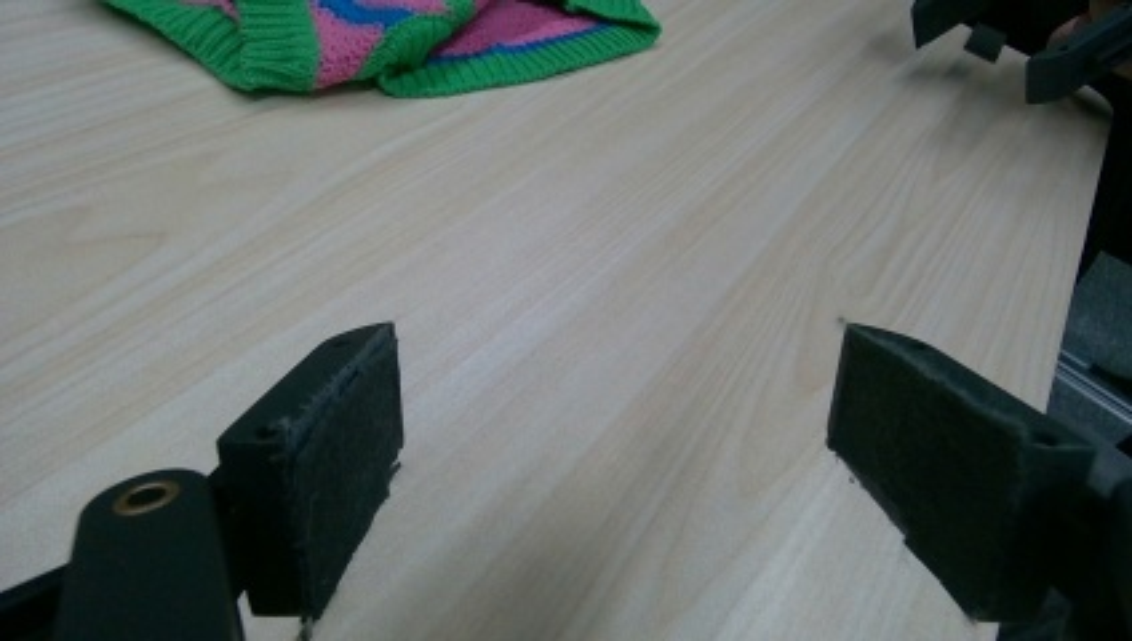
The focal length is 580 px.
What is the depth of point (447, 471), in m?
0.142
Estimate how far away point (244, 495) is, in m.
0.061
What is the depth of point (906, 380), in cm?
7.9
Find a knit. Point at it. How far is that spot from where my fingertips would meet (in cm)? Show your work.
Where the fingertips would meet: at (615, 359), depth: about 11.4 cm
Knit: at (425, 46), depth: about 22.4 cm
Forward = object depth - fingertip depth = 22.4 - 11.4 = 11.0 cm
Right of the fingertips: about -6.4 cm
Down from the fingertips: about -11.4 cm
Distance = sqrt(forward^2 + right^2 + down^2) = sqrt(11.0^2 + (-6.4)^2 + (-11.4)^2) = 17.1 cm
